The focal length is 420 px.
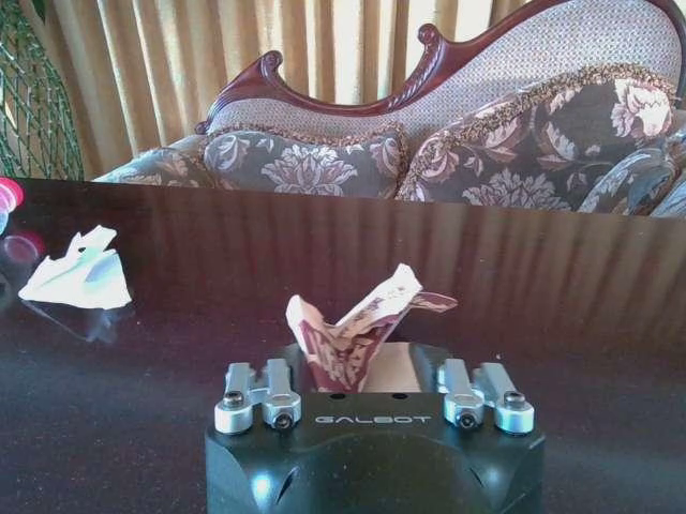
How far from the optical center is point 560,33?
1292 mm

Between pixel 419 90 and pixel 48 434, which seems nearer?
pixel 48 434

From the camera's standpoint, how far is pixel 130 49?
2152mm

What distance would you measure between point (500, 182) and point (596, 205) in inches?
11.33

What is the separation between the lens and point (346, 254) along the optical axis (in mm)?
356

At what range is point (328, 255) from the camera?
1.171ft

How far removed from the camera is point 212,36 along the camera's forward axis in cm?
206.0

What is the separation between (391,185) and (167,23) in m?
1.53

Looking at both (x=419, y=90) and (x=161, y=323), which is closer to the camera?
(x=161, y=323)

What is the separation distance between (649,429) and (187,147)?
1587 millimetres

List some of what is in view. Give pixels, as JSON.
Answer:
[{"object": "crumpled wrapper", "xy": [358, 327]}]

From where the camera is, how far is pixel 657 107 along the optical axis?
1134 millimetres

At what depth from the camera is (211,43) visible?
2.08m

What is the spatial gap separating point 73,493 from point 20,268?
23.8 centimetres

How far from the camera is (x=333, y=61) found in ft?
6.59

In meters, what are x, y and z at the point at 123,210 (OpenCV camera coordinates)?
(-0.231, -0.053, 0.448)

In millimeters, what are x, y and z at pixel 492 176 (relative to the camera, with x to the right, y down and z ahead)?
(461, -250, 1256)

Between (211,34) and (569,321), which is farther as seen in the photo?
(211,34)
